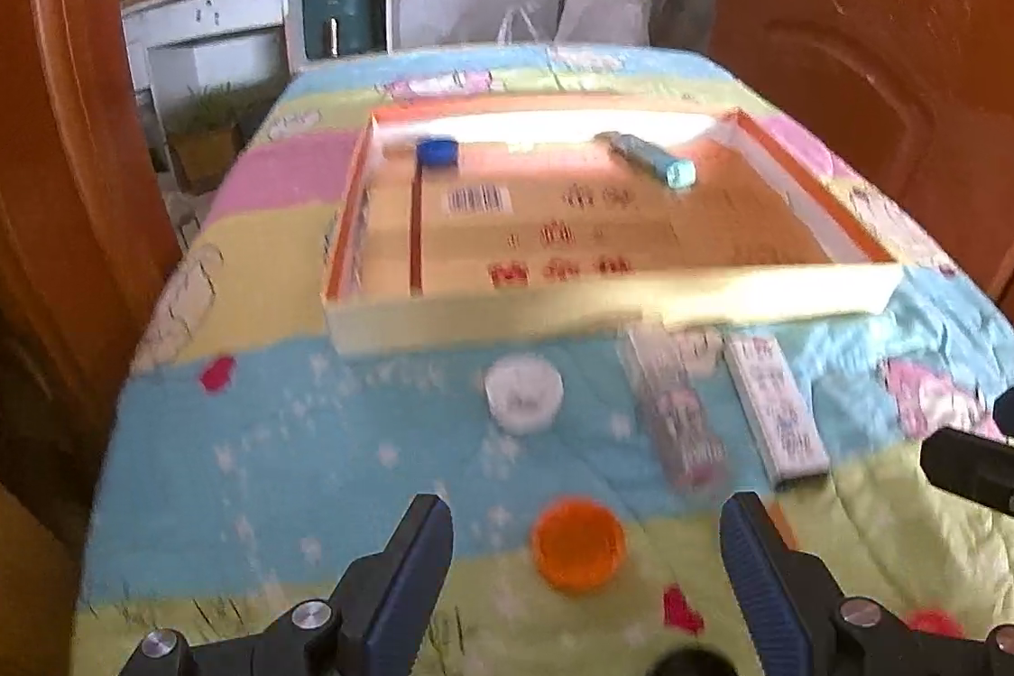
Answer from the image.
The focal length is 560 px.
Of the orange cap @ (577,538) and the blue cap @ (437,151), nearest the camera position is the orange cap.
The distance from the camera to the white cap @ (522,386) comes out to 22.2 cm.
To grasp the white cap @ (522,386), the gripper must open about 3.0 cm.
